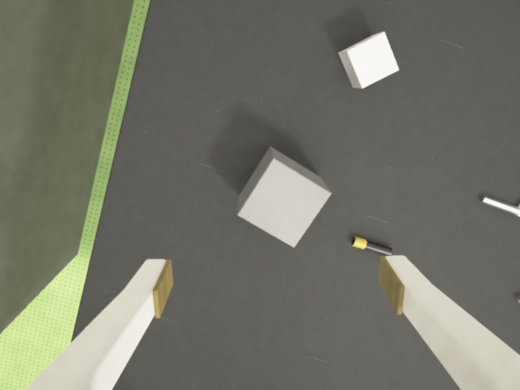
Straight-line range from the fingertips to the battery seen at column 371, row 246: 30 cm.
With respect to the gripper tips, the lateral displacement of the block seen at column 369, row 60 is 9 cm to the right.
Measured along the approach axis, the fingertips are short of the cube seen at column 282, row 197 by 20 cm.
To line the gripper up with the spot at pixel column 156, row 358, it should move 13 cm to the left and 25 cm down.
The TCP must translate sideways to align with the hex key seen at column 500, row 205, by 25 cm to the right.
Seen from the wrist camera, the spot at pixel column 508, row 188 is offset from the fingertips by 26 cm to the right.
